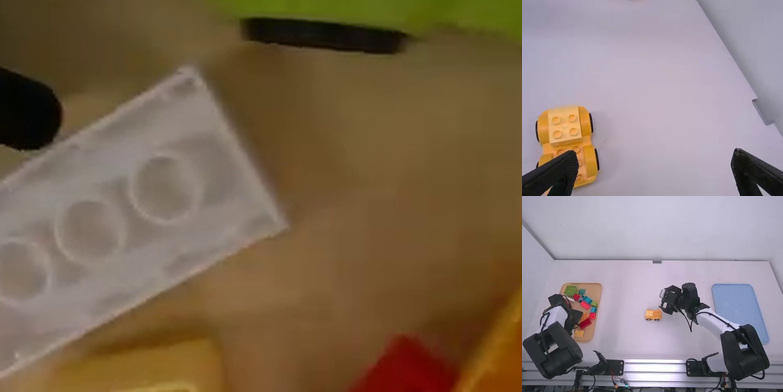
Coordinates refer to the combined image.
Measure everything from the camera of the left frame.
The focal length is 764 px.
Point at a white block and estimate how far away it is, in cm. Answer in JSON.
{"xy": [96, 225], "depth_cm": 14.6}
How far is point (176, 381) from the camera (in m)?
0.138
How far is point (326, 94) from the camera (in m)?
0.147
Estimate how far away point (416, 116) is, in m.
0.147
